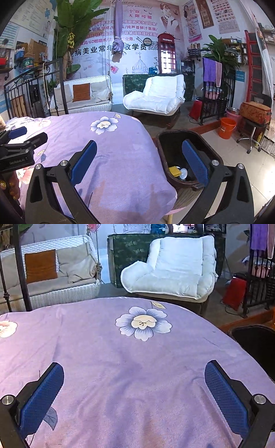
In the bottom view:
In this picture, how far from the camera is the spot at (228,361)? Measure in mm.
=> 302 mm.
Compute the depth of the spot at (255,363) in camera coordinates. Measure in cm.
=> 28.7 cm.
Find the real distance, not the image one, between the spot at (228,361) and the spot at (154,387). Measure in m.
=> 0.149 m.
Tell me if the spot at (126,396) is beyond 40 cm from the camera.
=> No.
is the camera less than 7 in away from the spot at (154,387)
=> No.
